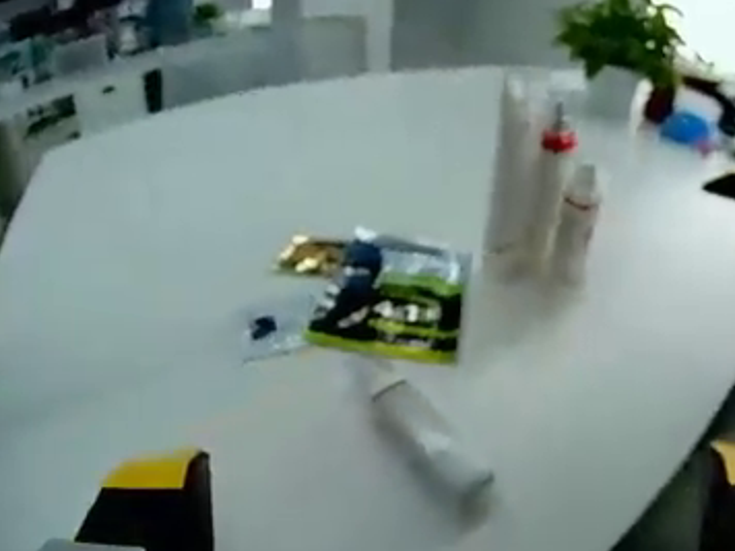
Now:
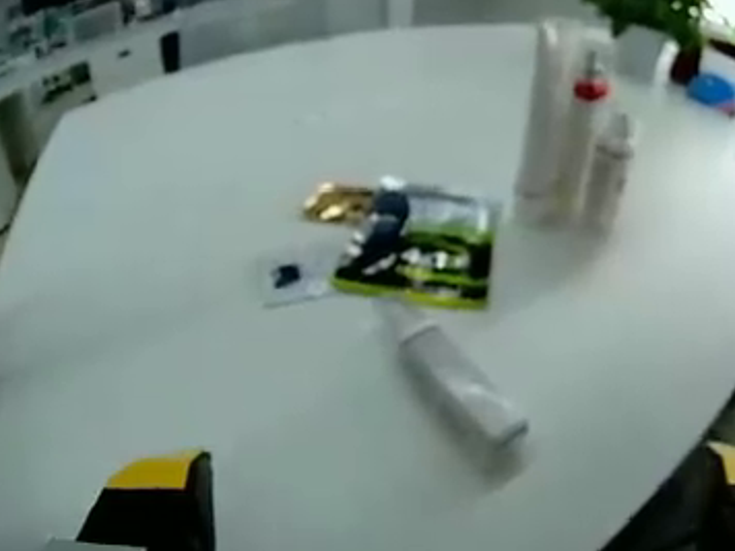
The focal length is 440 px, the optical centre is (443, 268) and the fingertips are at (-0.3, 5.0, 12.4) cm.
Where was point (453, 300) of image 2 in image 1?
[424, 352]
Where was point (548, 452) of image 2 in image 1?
[514, 501]
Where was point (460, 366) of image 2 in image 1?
[430, 419]
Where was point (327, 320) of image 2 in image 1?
[301, 374]
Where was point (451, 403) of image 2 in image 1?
[420, 456]
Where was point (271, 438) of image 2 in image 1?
[249, 486]
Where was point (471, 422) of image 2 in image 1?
[439, 474]
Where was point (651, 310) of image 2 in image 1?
[618, 358]
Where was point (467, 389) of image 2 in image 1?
[436, 441]
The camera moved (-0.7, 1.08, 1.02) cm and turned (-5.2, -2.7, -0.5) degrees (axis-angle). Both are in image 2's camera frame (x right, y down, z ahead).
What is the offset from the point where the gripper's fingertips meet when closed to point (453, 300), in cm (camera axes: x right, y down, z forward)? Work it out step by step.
Match in image 1: (424, 352)
Lens distortion: too large to triangulate
Depth ≈ 31.4 cm
Right of the camera = (x − centre x) × depth / focal length = (453 − 443) × 31.4 / 440 = 0.7 cm
Down from the camera = (y − centre y) × depth / focal length = (300 − 268) × 31.4 / 440 = 2.3 cm
From the fingertips = (right, down, depth) − fingertips = (0.7, 2.3, 31.4) − (-0.3, 5.0, 12.4) = (1.0, -2.7, 19.0) cm
Between the fingers? no
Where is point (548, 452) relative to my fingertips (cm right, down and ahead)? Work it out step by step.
Match in image 1: (514, 501)
Lens distortion: large, but it has little effect on this depth
Without the rotation = (514, 501) rotated by (5.2, 2.7, 0.5) degrees = (530, 454)
Disparity in x = 530 − 548 = -18 px
Pixels from centre = 530 − 443 = 87 px
Depth = (focal length × move right − pixels from centre × move ahead) / disparity = (440 × (-0.7) − 87 × 1.02) / (-18) = (-308 − 88.74) / (-18) = -396.74 / (-18) = 22.0 cm
Right of the camera ≈ 5.7 cm
Down from the camera ≈ 10.1 cm
From the fingertips = (right, down, depth) − fingertips = (5.7, 10.1, 22.0) − (-0.3, 5.0, 12.4) = (6.0, 5.1, 9.6) cm
Between the fingers? no
